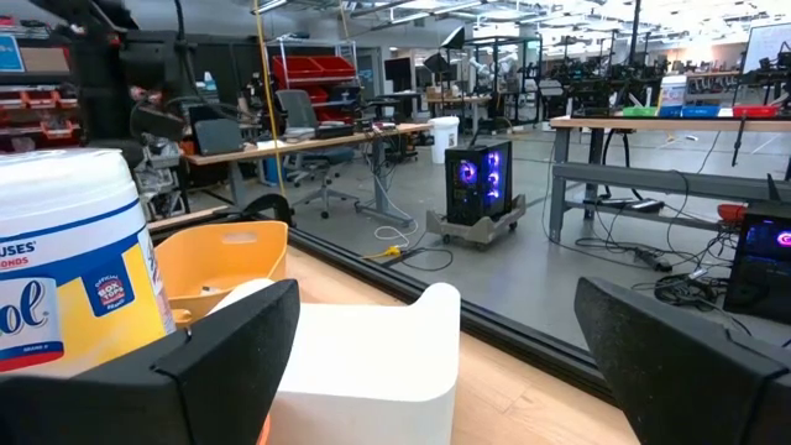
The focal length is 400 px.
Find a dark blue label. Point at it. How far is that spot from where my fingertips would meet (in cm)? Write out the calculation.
Where the fingertips would meet: pixel (435, 292), depth ≈ 10.9 cm
Dark blue label: pixel (108, 286), depth ≈ 16.7 cm
Forward = object depth - fingertip depth = 16.7 - 10.9 = 5.8 cm
Right of the fingertips ≈ -13.2 cm
Down from the fingertips ≈ 0.8 cm
Total distance = √(forward² + right² + down²) = √(5.8² + (-13.2)² + 0.8²) = 14.4 cm
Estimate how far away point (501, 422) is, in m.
0.31
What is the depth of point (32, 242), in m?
0.15
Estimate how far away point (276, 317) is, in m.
0.09
